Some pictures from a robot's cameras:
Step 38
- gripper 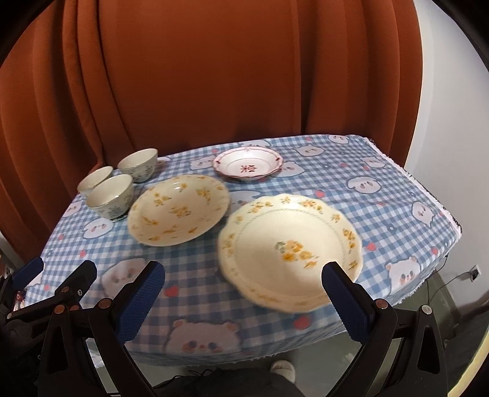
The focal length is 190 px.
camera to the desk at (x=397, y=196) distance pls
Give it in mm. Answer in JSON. {"answer_mm": 373}
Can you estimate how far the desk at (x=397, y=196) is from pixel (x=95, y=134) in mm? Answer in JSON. {"answer_mm": 925}
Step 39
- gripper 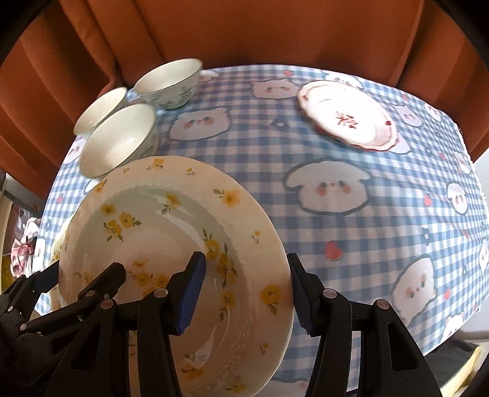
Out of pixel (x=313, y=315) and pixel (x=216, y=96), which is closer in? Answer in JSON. {"answer": "pixel (x=313, y=315)"}
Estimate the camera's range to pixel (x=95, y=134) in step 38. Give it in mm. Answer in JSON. {"answer_mm": 444}
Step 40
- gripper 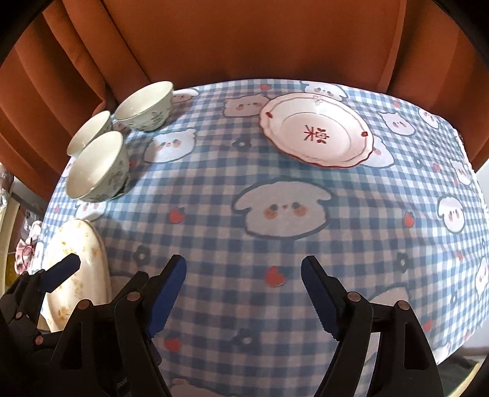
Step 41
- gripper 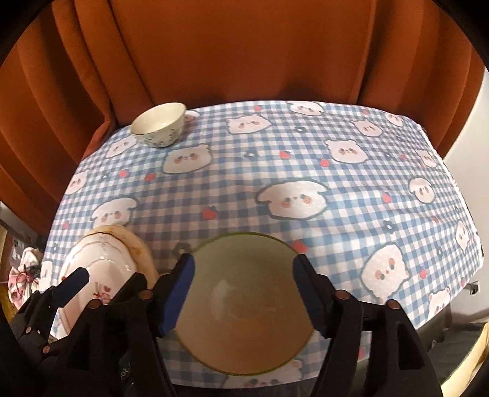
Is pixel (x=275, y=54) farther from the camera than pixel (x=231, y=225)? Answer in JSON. {"answer": true}
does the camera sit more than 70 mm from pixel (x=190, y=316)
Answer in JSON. {"answer": true}
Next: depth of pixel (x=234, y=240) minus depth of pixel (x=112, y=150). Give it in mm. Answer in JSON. {"answer_mm": -239}
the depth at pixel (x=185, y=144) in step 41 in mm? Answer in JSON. {"answer_mm": 376}
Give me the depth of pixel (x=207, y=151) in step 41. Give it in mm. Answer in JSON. {"answer_mm": 358}
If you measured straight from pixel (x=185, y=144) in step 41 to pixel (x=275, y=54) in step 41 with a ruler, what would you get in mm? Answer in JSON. {"answer_mm": 315}
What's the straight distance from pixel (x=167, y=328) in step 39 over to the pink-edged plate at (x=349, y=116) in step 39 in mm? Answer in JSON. {"answer_mm": 358}
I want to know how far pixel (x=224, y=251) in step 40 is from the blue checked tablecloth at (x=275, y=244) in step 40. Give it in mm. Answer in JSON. {"answer_mm": 57}
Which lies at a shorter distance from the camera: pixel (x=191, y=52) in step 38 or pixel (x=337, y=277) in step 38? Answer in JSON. {"answer": "pixel (x=337, y=277) in step 38"}
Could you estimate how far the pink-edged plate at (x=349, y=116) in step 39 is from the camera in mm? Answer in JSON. {"answer_mm": 258}
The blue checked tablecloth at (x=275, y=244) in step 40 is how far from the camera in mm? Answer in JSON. {"answer_mm": 204}
